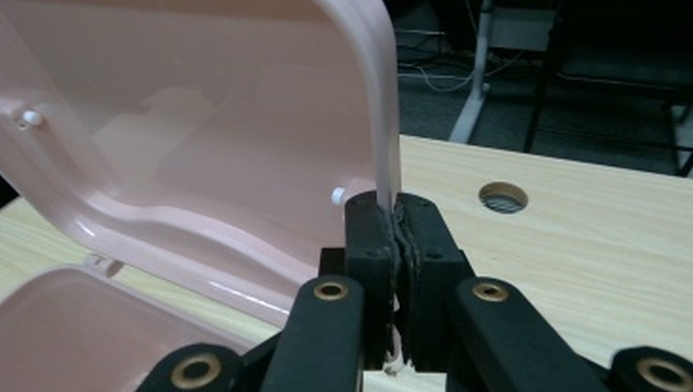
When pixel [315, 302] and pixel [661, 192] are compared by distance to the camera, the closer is pixel [315, 302].
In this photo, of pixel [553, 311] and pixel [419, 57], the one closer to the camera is pixel [553, 311].
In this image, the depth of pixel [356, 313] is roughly 6.4 centimeters.
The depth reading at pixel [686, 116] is 142.6 centimeters.
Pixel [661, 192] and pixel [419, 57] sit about 179.6 centimeters from each other.
